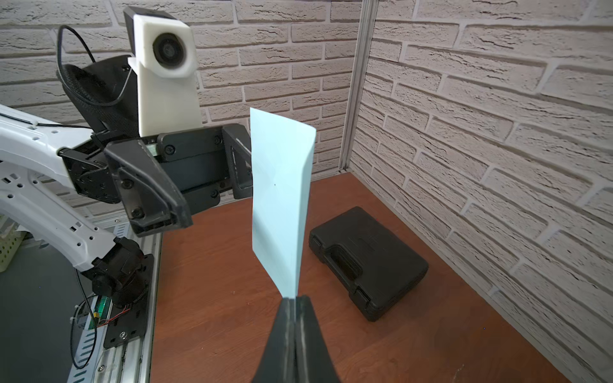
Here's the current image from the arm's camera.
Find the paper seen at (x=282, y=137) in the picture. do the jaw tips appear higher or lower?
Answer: lower
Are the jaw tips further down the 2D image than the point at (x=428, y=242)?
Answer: yes
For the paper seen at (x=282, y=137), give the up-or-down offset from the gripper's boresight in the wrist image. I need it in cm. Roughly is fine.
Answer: up by 6
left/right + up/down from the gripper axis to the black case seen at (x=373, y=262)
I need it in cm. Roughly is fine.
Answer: right by 17 and down by 27
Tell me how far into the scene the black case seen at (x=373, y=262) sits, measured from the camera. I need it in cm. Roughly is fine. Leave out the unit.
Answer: 50
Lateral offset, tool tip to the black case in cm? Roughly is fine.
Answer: right by 17
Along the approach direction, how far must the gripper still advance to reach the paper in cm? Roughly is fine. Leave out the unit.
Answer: 3
